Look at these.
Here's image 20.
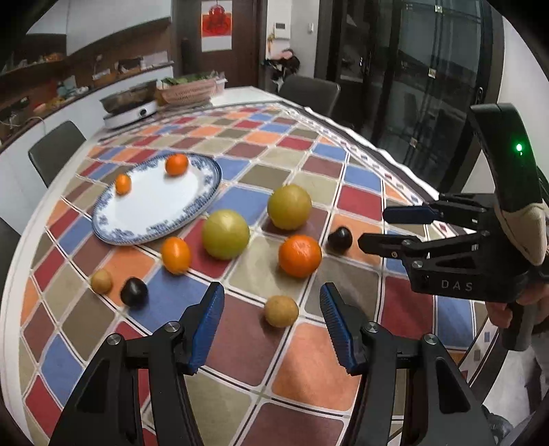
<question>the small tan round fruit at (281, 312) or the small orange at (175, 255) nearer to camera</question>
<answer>small tan round fruit</answer>
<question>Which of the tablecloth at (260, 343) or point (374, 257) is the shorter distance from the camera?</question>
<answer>tablecloth at (260, 343)</answer>
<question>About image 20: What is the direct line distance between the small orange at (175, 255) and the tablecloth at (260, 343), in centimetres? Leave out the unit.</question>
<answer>10.9</answer>
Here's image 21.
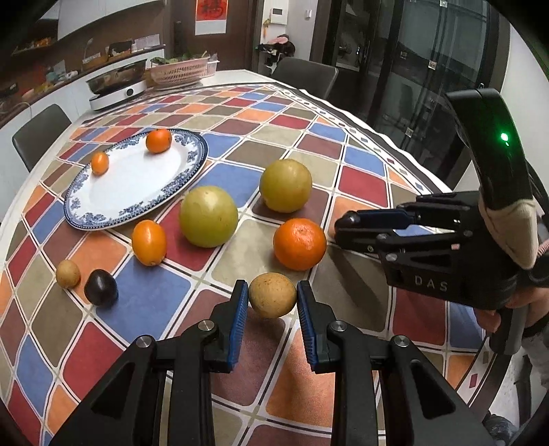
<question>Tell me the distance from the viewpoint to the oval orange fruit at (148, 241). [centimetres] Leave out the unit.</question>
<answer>13.9</answer>
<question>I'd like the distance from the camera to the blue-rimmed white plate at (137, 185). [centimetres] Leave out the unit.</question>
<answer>21.2</answer>
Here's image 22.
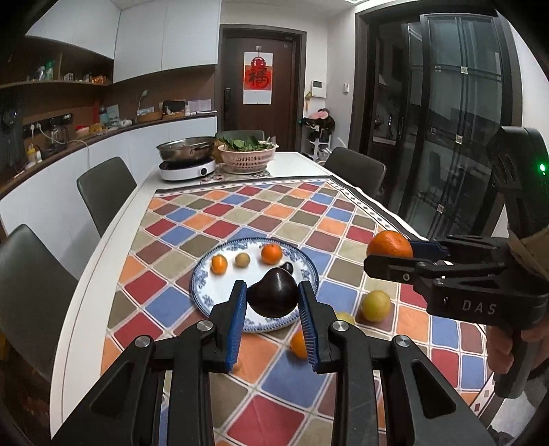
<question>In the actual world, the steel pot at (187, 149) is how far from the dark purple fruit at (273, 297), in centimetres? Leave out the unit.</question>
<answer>76.4</answer>
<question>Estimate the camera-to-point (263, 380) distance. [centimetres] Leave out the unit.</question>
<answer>21.5</answer>
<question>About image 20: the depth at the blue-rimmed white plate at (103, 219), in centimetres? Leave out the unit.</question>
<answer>23.2</answer>
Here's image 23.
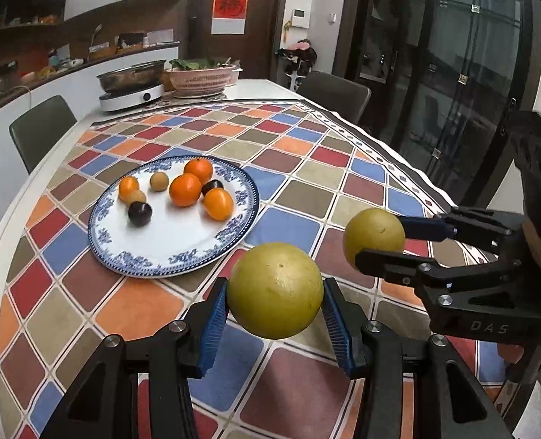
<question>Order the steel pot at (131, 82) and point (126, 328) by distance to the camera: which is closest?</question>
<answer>point (126, 328)</answer>
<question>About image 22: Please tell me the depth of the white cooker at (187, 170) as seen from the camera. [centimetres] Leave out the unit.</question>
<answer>73.6</answer>
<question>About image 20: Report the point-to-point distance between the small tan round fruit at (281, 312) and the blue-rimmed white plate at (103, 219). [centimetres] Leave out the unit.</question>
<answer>27.4</answer>
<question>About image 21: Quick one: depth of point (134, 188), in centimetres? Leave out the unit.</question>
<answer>20.9</answer>
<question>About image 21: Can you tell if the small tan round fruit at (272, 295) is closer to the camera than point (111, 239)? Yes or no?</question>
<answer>yes</answer>
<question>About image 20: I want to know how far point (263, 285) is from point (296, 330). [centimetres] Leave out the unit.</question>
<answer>5.2</answer>
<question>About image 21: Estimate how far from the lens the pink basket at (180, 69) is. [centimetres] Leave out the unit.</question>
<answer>50.5</answer>
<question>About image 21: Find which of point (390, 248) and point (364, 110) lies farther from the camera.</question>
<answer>point (364, 110)</answer>
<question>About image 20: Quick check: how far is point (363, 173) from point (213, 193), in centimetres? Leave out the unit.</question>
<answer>26.0</answer>
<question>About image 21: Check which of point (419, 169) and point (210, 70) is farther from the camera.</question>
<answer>point (210, 70)</answer>
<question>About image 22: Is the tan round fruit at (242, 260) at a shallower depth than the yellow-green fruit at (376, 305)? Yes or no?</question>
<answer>no</answer>
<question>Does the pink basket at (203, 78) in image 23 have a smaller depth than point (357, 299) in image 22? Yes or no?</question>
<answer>no</answer>
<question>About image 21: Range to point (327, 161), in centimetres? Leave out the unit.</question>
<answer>27.8</answer>
